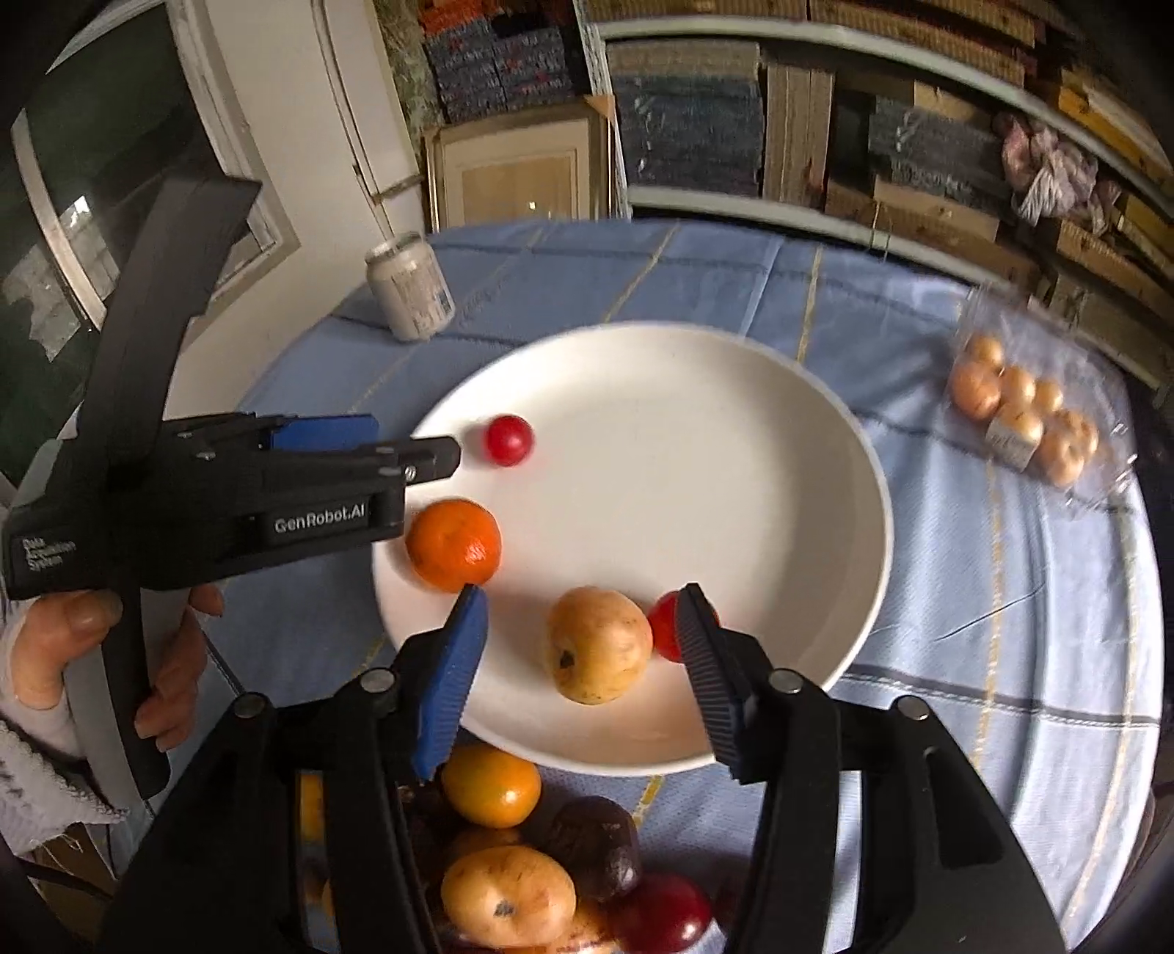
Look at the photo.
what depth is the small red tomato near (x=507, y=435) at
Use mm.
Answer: 243 millimetres.
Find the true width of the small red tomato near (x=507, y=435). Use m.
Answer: 0.028 metres.
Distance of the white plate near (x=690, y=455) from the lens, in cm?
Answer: 24.7 centimetres.
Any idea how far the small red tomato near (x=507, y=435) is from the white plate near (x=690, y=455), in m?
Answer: 0.102 metres.
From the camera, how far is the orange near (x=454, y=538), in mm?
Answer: 192 millimetres.
